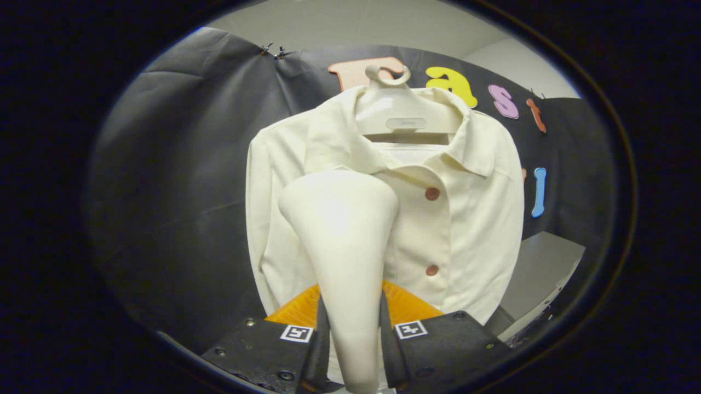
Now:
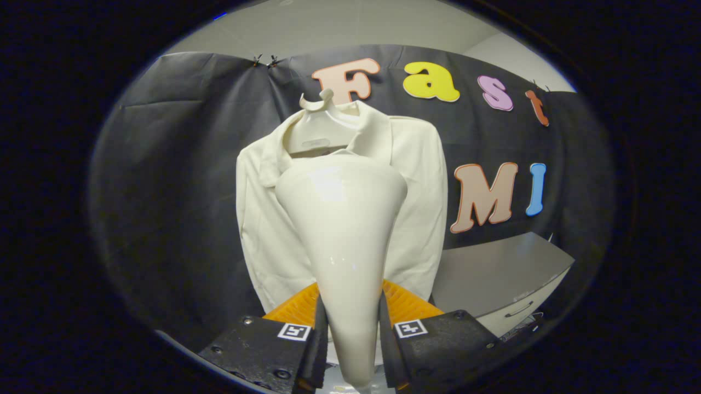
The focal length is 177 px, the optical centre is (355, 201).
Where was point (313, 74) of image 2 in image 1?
[330, 67]
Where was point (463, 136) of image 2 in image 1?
hidden
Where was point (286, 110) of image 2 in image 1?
[292, 105]
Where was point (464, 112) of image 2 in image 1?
hidden
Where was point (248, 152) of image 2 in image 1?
[279, 133]
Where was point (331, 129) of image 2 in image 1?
[421, 109]
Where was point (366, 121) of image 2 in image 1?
[467, 109]
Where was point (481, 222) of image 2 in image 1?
hidden
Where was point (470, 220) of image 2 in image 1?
hidden
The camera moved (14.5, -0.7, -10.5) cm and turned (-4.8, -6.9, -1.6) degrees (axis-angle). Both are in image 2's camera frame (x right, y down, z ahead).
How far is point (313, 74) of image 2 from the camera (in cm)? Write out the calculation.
Same point in image 1: (330, 67)
Lens distortion: too large to triangulate
Estimated depth ~ 51.9 cm
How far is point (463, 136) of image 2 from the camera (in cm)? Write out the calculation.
Same point in image 1: hidden, so can't triangulate
Estimated depth ~ 51.1 cm
